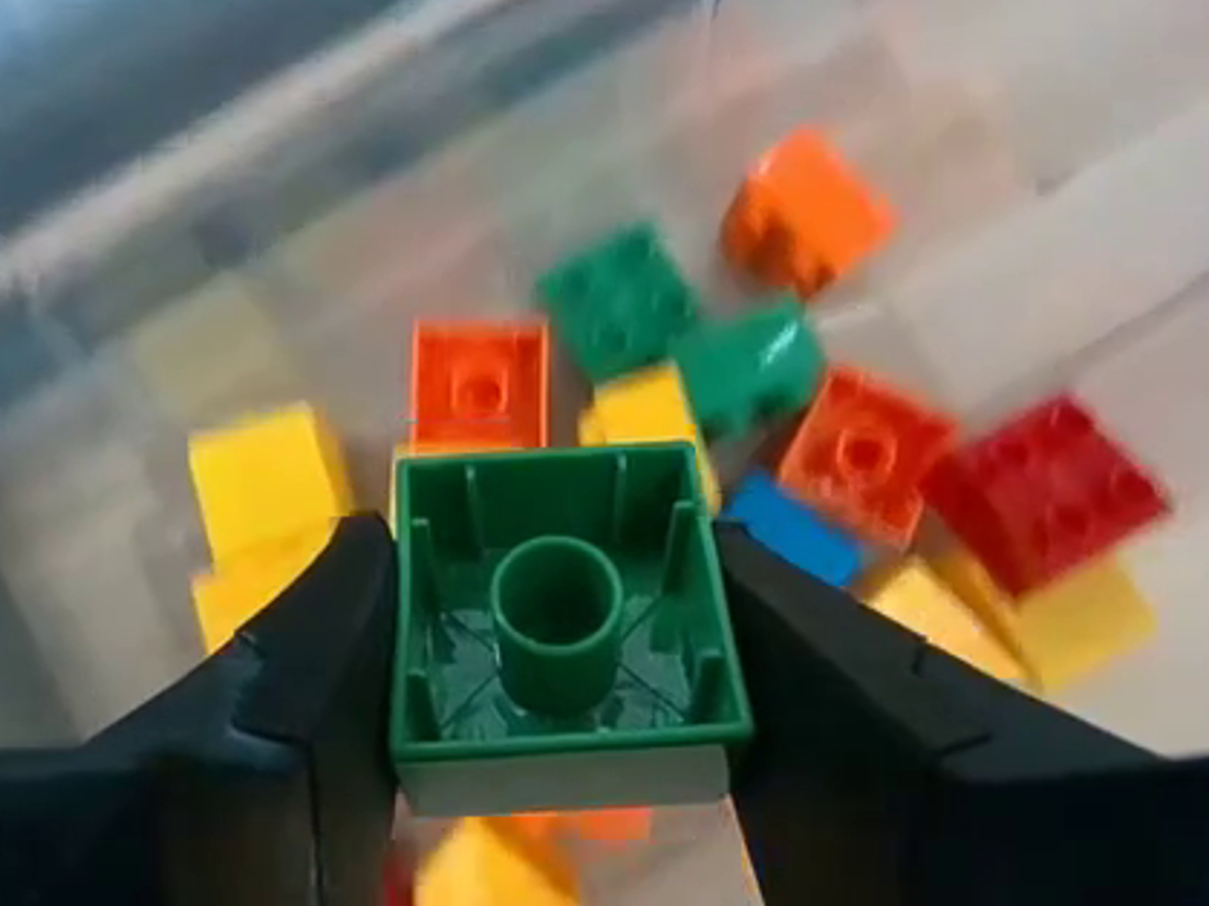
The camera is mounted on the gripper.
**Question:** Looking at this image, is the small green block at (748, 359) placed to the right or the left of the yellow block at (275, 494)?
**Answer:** Right.

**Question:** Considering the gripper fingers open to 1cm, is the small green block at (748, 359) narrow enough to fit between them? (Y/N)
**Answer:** N.

